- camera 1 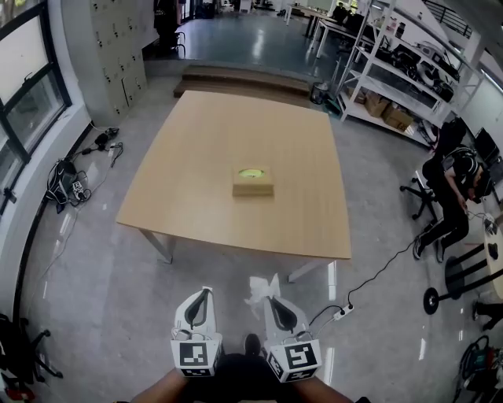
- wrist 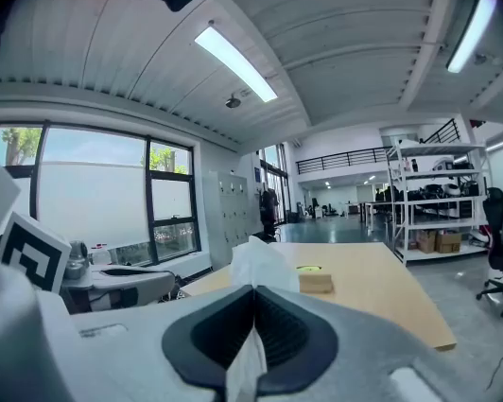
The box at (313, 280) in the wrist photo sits 0.44 meters from the camera.
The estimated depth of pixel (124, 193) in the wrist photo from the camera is 1.72 meters.
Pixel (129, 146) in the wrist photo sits 1.81 meters from the camera.
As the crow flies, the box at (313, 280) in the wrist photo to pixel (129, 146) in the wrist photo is 2.77 meters.
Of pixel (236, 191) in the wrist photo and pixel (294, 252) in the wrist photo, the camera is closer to pixel (294, 252) in the wrist photo.
